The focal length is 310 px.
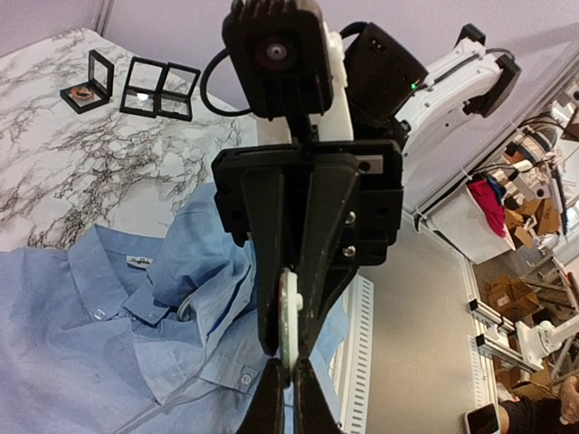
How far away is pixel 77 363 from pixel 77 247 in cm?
13.8

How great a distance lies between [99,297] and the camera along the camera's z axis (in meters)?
0.269

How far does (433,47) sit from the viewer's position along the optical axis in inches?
21.49

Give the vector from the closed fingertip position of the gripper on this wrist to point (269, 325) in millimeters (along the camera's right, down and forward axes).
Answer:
(-7, -12, 12)

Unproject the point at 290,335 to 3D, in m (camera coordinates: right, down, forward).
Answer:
(0.001, 0.037, 0.087)

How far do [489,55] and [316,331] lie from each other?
37.5cm

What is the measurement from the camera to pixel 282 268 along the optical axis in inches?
4.64

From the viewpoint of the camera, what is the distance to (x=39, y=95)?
1.264ft

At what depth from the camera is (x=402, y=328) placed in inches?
20.57

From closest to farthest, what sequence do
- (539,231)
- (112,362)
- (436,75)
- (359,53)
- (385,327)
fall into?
1. (359,53)
2. (112,362)
3. (436,75)
4. (385,327)
5. (539,231)

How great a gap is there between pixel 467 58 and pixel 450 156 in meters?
0.471

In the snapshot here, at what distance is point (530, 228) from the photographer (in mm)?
3196

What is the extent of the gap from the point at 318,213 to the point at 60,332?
0.259 m

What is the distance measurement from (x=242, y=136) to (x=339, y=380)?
1.565 ft

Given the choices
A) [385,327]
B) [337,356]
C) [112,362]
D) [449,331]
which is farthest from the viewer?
[449,331]

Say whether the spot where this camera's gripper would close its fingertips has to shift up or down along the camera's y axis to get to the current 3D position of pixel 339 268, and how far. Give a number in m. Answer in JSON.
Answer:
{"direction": "up", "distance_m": 0.025}

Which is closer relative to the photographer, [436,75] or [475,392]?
[436,75]

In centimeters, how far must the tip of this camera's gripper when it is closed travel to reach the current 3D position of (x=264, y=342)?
1.5

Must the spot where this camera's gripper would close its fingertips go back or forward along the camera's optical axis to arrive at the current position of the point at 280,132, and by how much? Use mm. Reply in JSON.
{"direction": "forward", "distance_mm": 69}

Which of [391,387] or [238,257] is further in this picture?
[391,387]

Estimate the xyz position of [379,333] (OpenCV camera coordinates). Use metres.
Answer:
(0.159, 0.207, 0.488)

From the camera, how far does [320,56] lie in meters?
0.101

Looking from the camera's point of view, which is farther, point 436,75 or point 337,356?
point 337,356

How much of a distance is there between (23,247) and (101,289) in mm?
103

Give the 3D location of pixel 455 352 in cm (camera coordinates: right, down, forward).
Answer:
(36.8, 30.6, 56.1)

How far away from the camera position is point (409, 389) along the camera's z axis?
0.440 meters

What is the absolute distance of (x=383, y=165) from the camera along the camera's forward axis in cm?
15.0
